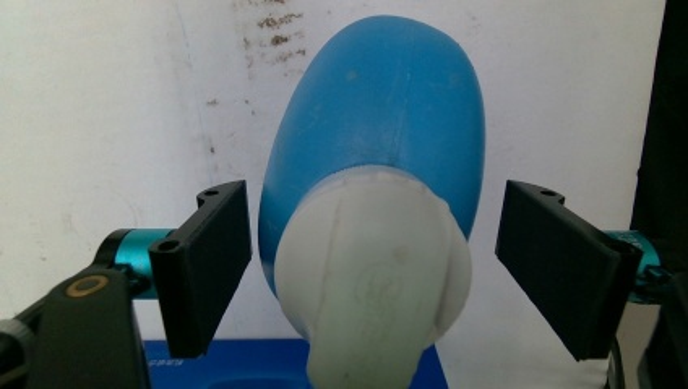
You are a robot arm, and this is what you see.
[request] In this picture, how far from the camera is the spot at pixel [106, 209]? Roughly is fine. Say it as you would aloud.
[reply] Twenty-six centimetres.
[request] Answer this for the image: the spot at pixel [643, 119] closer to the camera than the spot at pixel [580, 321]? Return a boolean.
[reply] False
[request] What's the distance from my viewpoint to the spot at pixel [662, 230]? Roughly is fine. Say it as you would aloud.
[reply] Twenty-five centimetres.
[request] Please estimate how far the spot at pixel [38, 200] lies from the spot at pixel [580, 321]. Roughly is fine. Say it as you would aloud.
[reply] Thirty-three centimetres.
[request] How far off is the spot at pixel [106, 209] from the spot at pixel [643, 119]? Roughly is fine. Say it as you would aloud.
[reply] Thirty-eight centimetres.
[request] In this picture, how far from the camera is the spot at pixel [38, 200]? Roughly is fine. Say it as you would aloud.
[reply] Twenty-six centimetres.
